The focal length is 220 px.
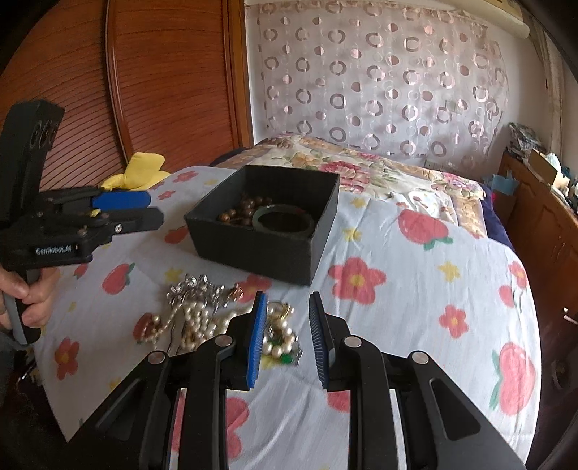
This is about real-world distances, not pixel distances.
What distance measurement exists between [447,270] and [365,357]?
7.87 inches

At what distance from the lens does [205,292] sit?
18.4 cm

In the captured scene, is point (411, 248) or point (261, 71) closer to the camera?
point (411, 248)

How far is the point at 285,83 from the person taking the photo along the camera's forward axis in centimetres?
167.6

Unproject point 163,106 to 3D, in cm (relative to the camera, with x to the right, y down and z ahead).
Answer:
(-54.2, -59.7, 71.6)

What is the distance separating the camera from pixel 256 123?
206.4 cm

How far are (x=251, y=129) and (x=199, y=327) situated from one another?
2.34 m

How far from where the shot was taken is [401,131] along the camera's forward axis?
1.53m

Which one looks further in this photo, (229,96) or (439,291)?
(229,96)

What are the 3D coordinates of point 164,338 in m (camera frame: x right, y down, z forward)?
(-0.107, 0.082, 0.159)

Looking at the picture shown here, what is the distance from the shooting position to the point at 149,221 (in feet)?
0.47

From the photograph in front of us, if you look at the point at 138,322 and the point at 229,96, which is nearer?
the point at 138,322

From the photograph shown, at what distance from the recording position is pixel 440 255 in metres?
0.21

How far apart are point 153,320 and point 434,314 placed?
255 millimetres

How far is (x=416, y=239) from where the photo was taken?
23.8 cm

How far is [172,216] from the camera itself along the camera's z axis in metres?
0.30

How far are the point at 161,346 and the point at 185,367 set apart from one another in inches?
4.63
